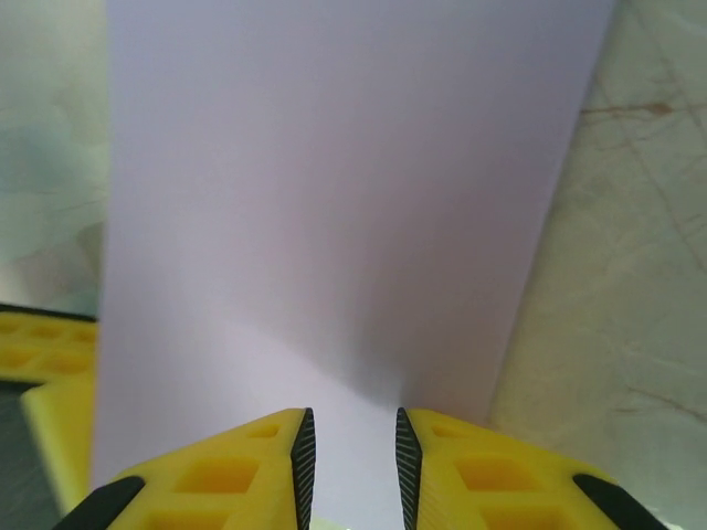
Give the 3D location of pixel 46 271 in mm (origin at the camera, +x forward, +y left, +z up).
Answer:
(159, 112, -2)

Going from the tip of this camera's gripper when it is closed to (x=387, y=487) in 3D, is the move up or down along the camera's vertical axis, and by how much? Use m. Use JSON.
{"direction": "down", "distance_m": 0.022}

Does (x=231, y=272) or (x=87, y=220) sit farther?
(x=87, y=220)

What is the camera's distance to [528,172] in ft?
0.218

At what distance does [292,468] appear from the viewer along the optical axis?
0.069 m

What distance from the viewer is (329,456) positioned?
0.118m

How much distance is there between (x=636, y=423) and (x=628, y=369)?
0.036 feet

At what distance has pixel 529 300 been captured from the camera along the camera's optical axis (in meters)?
0.074

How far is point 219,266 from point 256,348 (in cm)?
2.4

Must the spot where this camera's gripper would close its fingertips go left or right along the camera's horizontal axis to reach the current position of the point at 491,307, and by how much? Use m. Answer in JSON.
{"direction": "right", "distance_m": 0.024}

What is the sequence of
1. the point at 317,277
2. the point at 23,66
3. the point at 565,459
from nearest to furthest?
the point at 565,459
the point at 317,277
the point at 23,66

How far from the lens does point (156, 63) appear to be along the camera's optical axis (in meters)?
0.094

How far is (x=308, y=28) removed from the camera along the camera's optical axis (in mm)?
74

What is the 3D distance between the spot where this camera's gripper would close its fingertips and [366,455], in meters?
0.023

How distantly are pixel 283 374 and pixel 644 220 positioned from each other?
3.42 inches

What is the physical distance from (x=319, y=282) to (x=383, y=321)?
0.65 inches

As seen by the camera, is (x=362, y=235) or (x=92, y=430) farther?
(x=92, y=430)

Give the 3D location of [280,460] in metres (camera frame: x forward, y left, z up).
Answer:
(0.068, 0.011, -0.031)

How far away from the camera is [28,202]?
14.6 centimetres

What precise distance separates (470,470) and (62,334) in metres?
0.118

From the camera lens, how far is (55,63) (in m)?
0.111

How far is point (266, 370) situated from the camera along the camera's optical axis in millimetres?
117

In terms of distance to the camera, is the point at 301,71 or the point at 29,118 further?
the point at 29,118

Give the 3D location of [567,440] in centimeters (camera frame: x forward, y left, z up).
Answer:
(8.1, -4.1, -3.3)

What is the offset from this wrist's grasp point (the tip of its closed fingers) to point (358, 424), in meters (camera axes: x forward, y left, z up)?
(0.015, -0.001, -0.004)

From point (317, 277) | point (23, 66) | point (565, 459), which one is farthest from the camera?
point (23, 66)

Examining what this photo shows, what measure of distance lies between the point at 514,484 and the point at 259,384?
7.4 centimetres
